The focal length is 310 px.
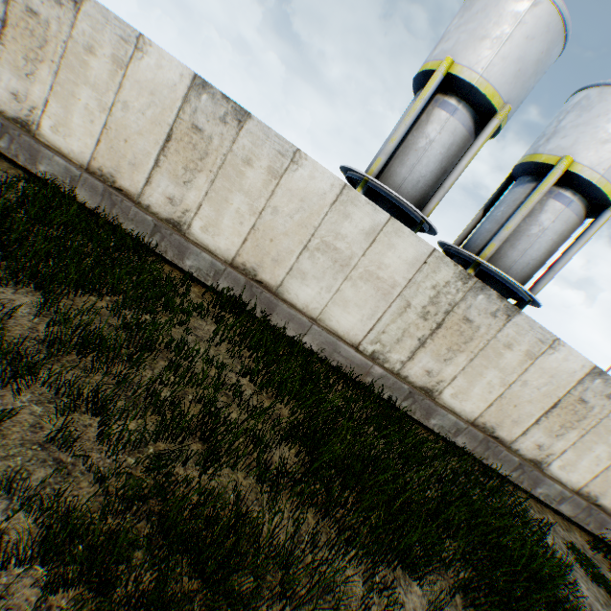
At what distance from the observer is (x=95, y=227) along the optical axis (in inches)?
241

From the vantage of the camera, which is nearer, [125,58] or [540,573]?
[540,573]

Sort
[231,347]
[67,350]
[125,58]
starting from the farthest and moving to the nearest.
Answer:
[125,58] > [231,347] > [67,350]

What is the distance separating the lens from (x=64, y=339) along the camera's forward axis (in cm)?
380

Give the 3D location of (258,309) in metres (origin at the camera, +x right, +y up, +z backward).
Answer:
(-1.13, -0.09, -7.40)

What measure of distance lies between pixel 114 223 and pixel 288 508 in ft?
22.5

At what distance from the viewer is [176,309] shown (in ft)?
18.5

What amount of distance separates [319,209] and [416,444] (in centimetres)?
555

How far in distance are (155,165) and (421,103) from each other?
9754 millimetres

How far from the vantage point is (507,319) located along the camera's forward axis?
7.16 m

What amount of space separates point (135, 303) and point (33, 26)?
6.08 meters

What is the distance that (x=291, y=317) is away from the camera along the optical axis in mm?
7401

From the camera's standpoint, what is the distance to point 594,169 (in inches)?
443

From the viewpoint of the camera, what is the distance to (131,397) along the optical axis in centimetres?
367

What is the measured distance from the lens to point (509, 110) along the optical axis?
36.5 ft

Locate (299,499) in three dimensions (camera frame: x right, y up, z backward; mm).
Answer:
(-67, -2209, -3497)

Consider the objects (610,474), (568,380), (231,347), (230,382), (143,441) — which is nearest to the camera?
(143,441)

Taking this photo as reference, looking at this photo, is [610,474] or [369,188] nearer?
[610,474]

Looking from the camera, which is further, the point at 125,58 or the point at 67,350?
the point at 125,58

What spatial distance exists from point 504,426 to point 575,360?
2332mm

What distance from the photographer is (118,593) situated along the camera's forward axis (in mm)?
2139

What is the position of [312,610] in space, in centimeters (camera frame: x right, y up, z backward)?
(6, -269, -271)

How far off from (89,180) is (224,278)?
3600mm
